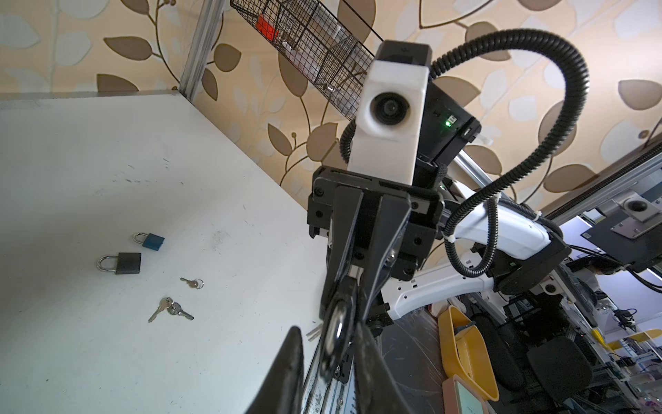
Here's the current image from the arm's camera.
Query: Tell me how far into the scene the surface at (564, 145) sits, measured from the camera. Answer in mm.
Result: Approximately 544 mm.
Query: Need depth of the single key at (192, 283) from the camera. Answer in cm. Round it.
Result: Its depth is about 41 cm.
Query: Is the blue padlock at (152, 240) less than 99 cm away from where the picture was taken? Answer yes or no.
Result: Yes
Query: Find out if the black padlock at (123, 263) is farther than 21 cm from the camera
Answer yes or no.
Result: Yes
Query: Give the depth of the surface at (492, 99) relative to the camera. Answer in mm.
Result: The camera is 549 mm from the surface at (492, 99).
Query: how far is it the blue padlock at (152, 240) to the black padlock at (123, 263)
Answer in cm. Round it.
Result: Straight line: 5 cm.
